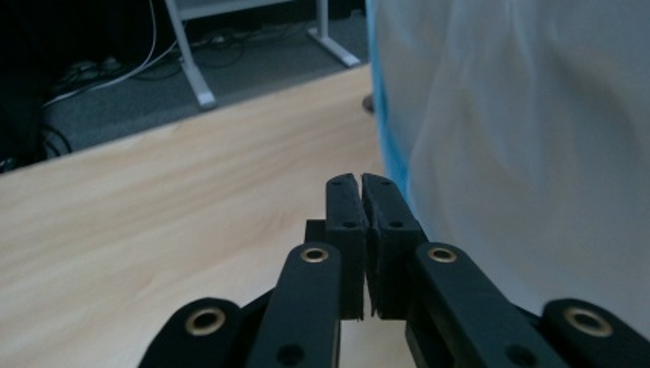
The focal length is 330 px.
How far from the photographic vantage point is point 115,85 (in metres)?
1.57

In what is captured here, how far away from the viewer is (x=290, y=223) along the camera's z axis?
27.1cm

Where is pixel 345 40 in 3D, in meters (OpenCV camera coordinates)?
(0.114, -0.817, 1.883)

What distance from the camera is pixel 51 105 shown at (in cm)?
145.2

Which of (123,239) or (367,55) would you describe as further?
(367,55)

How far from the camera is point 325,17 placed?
1.77m

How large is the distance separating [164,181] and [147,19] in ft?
5.37

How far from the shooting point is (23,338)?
21.0 cm

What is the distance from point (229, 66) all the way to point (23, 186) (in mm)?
1525

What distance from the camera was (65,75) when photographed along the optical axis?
5.278ft

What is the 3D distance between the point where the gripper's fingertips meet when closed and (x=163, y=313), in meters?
0.18

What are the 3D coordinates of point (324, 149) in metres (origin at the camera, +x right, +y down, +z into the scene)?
(-0.001, -0.035, 0.330)

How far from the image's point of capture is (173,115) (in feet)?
4.61

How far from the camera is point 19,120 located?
3.726 feet

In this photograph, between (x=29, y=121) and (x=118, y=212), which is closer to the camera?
(x=118, y=212)

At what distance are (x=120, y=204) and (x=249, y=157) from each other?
0.384 feet

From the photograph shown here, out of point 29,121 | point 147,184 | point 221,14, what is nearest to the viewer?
point 147,184

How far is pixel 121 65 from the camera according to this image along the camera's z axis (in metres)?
1.66

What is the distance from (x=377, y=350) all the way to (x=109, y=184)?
10.42 inches

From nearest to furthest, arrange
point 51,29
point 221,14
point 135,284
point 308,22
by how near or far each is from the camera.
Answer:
point 135,284, point 51,29, point 221,14, point 308,22

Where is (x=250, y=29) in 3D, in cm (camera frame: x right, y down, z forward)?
(-43.1, -89.1, 190.8)

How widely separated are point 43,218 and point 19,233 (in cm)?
1.8

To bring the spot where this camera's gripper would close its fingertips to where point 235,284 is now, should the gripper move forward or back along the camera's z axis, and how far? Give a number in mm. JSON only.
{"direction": "forward", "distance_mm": 121}

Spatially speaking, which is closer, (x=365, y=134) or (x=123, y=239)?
(x=123, y=239)

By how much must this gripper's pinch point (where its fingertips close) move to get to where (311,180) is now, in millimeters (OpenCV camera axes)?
(-22, -12, 188)

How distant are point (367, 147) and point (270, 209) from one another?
0.12 metres

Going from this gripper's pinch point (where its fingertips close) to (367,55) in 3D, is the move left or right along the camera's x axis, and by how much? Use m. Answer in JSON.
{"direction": "right", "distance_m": 0.212}
